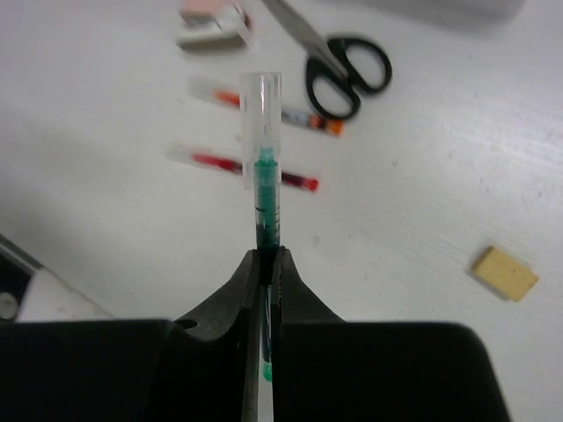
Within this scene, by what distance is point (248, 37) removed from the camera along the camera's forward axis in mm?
292

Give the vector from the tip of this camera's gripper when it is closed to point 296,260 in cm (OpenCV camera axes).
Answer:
(1.6, 1.9, 13.3)

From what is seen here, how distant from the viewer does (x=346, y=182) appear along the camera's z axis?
271 mm

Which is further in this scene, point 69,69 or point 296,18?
point 69,69

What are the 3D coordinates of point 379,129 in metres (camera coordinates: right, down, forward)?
(0.073, -0.064, 0.263)

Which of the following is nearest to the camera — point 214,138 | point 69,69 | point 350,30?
point 350,30

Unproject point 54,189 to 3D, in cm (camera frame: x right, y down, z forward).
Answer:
(-24.0, -2.5, 36.1)

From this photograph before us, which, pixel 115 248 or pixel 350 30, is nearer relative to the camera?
pixel 350 30

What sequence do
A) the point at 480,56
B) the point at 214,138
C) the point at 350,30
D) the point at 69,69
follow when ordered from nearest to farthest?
the point at 480,56 < the point at 350,30 < the point at 214,138 < the point at 69,69

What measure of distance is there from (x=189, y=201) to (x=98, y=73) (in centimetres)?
16.9

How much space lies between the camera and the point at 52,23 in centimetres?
36.5

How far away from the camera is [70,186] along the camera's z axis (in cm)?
35.5

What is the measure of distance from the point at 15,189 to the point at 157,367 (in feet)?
1.482

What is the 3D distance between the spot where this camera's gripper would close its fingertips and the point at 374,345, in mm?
118

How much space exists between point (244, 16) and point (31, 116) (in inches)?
10.42

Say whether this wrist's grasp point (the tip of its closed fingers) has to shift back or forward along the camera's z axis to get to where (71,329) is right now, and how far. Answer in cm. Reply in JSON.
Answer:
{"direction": "back", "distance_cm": 11.6}

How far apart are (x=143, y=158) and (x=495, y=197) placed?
0.296 meters

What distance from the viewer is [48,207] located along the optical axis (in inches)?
14.32

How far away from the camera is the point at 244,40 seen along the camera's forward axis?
0.286 metres

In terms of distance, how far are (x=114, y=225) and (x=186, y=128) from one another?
0.392 ft

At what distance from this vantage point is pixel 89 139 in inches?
13.70

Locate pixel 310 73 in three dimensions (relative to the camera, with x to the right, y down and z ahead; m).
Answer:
(0.022, -0.111, 0.275)

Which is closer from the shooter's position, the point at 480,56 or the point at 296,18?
the point at 480,56

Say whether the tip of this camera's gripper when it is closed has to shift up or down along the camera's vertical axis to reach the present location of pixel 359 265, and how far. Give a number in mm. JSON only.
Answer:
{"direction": "down", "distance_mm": 20}

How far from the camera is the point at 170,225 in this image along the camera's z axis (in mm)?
318

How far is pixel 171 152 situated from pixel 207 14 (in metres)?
0.120

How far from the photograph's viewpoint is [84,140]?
1.148 ft
